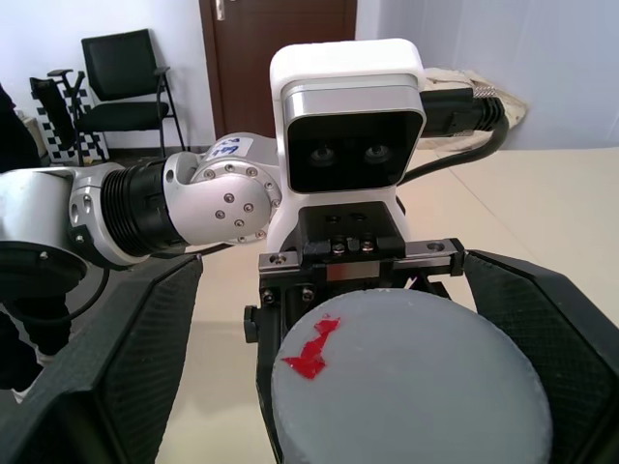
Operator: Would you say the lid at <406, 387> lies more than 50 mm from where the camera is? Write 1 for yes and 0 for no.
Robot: 1
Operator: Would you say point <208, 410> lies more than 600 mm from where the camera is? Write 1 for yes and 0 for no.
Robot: 0
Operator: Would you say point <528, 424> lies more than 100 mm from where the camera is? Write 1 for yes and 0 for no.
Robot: 0
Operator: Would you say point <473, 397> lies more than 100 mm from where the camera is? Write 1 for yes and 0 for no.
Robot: 0
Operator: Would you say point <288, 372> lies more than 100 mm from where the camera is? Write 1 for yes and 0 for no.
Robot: 0
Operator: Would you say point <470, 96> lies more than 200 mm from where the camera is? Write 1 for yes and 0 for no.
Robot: 0
